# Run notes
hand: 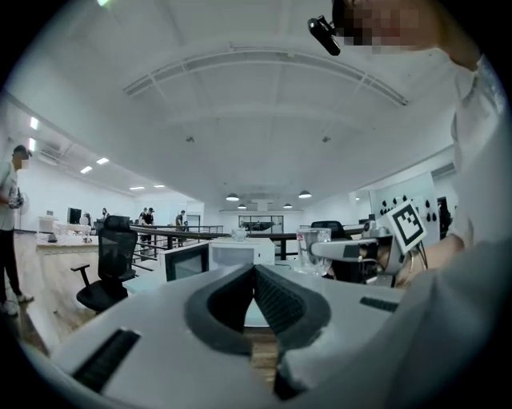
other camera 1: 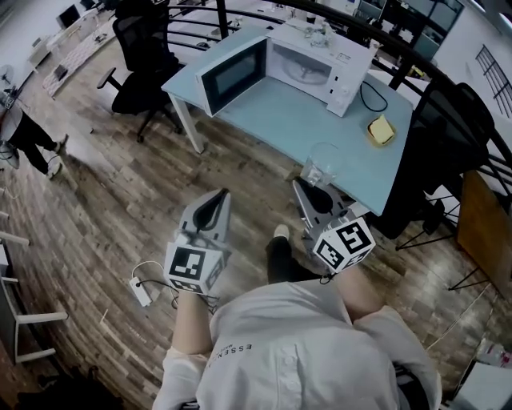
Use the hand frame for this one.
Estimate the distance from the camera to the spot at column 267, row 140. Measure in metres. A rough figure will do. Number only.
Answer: 3.4
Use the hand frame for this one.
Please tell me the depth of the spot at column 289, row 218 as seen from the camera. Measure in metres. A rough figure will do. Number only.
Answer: 8.2
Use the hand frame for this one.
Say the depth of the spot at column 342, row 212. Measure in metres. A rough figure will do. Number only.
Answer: 4.8
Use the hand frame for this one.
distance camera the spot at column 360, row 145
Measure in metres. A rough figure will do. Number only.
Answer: 2.9
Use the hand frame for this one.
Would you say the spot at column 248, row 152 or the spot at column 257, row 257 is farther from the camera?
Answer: spot at column 248, row 152
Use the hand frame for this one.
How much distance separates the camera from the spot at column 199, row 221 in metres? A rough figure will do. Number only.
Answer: 5.9
